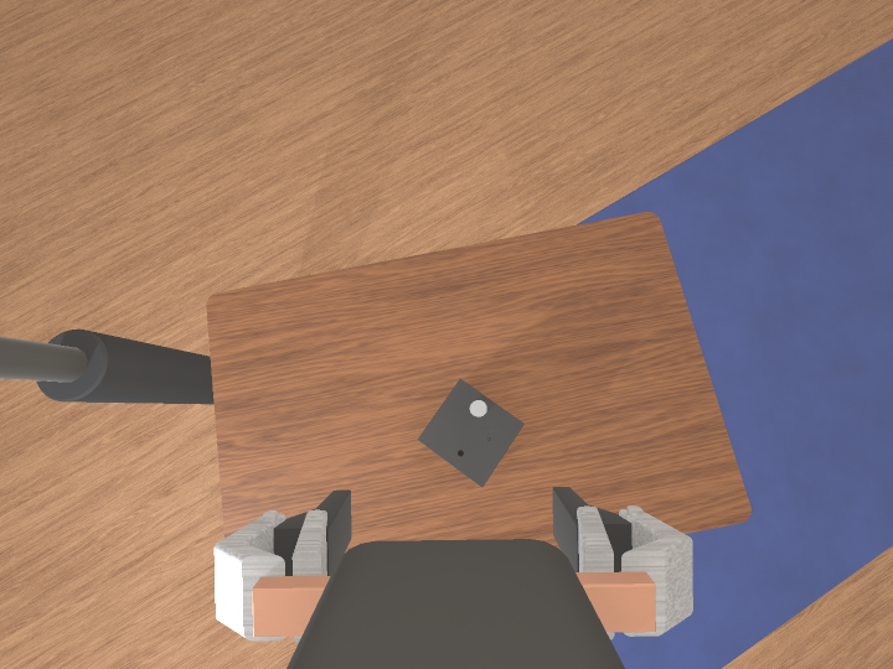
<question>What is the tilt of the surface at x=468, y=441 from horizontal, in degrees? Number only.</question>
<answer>0</answer>
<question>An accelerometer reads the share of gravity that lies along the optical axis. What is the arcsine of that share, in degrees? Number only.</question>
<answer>79</answer>
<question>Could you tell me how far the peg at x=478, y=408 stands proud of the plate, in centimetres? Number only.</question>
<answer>2.1</answer>
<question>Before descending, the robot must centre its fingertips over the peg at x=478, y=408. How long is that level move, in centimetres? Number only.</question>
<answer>4.8</answer>
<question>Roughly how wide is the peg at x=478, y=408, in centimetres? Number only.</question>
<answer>1.6</answer>
